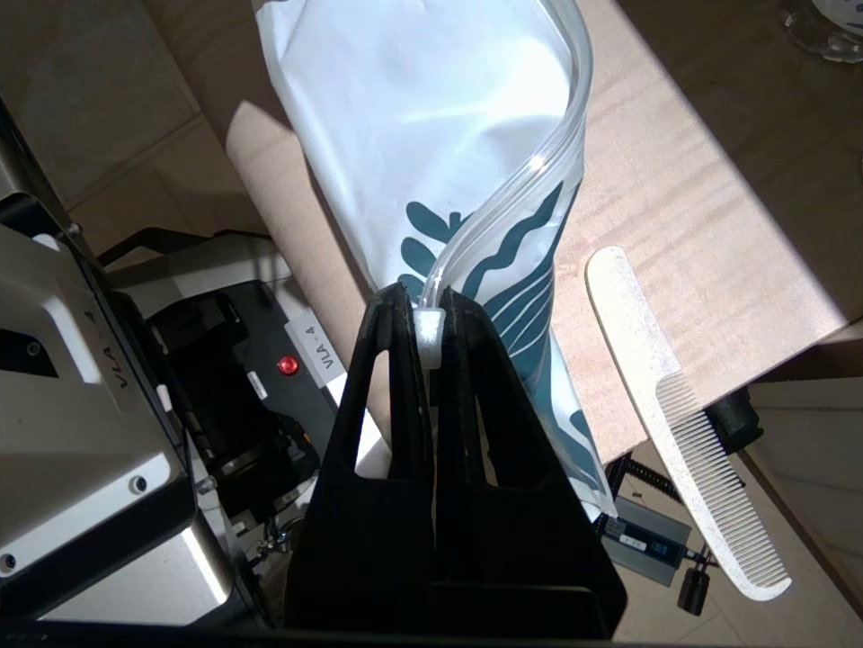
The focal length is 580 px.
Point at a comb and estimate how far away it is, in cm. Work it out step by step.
Location: (673, 419)
Edge pixels: (592, 257), (767, 600)
Size in pixels = √((767 − 592)² + (600 − 257)²) = 385 px
Actual size ≈ 16.6 cm
Depth = focal length × actual size / size in pixels = 580 × 16.6 / 385 = 25.0 cm
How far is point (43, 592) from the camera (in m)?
0.362
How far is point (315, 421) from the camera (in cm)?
79.5
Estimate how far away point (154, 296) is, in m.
0.836
